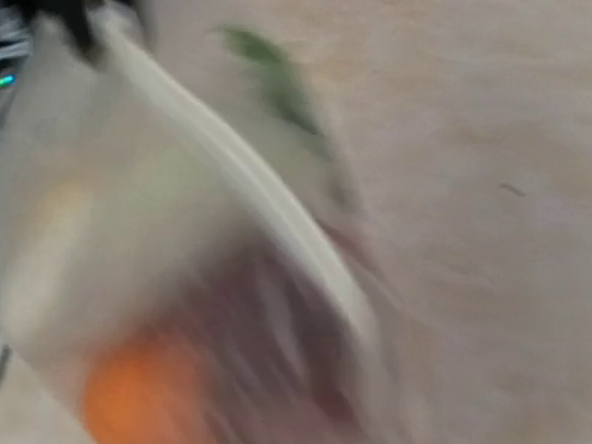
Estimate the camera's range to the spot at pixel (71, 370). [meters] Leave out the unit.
0.258

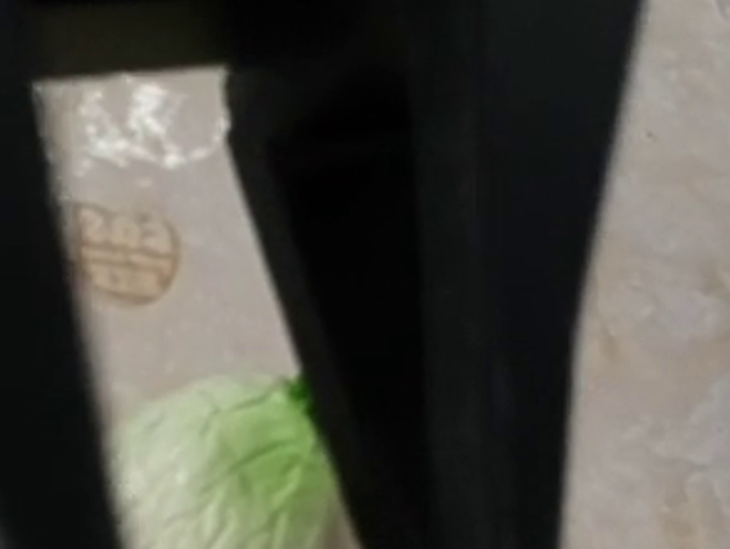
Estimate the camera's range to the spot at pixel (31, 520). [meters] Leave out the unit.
0.080

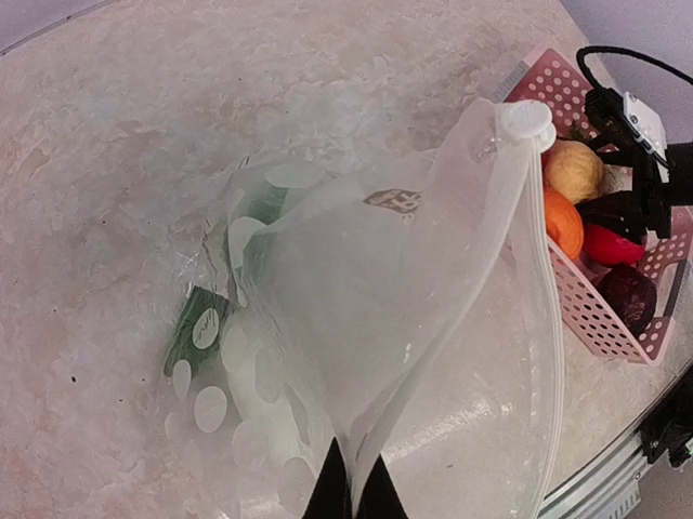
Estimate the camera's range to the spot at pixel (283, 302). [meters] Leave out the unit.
0.282

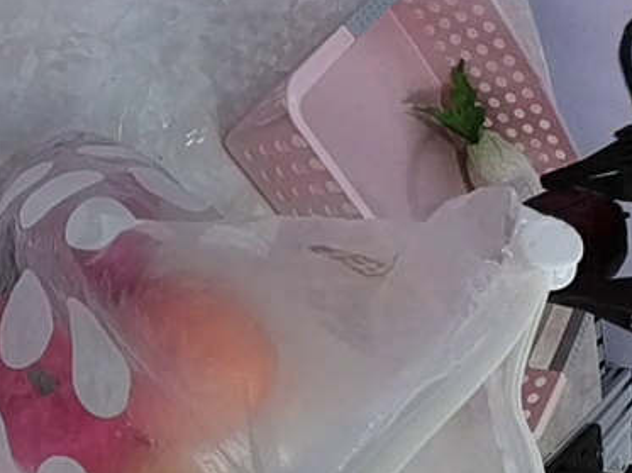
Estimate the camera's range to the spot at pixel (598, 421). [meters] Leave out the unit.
0.615

